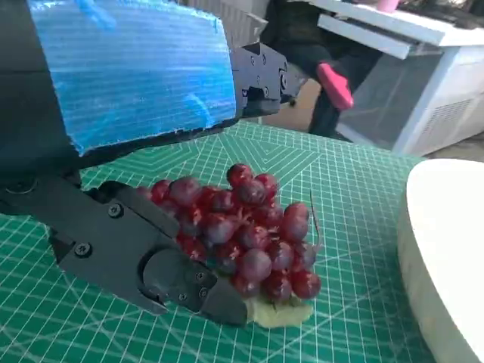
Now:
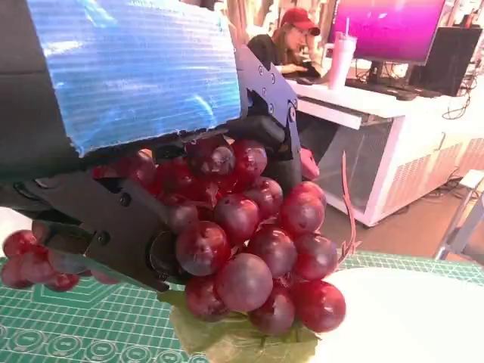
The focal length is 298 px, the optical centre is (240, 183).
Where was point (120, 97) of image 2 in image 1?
moved
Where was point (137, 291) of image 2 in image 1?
[199, 167]
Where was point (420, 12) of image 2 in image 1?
out of view
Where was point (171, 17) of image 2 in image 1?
moved
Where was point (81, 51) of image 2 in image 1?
moved
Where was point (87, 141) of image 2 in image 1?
on the gripper
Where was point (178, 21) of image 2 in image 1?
moved
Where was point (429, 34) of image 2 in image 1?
out of view
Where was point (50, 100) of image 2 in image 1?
on the gripper
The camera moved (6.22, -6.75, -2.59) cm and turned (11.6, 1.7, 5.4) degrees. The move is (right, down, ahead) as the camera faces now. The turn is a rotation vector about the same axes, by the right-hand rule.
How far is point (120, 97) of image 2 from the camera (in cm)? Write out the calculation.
Match in image 1: it moved, so can't triangulate
Depth ≈ 6.1 cm
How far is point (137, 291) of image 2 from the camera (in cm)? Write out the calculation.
Match in image 1: (199, 167)
Lens distortion: small
Corrected for the turn = (199, 167) rotated by (-11.6, -1.7, -5.4) degrees = (191, 232)
Parallax in y = 232 - 291 = -59 px
Pixels from centre = 232 - 183 = 49 px
Depth = (focal length · move down - pixels from centre · move ahead) / parallax = (298 · (-6.75) - 49 · (-2.59)) / (-59) = (-2011.5 - (-126.91)) / (-59) = -1884.59 / (-59) = 31.9 cm
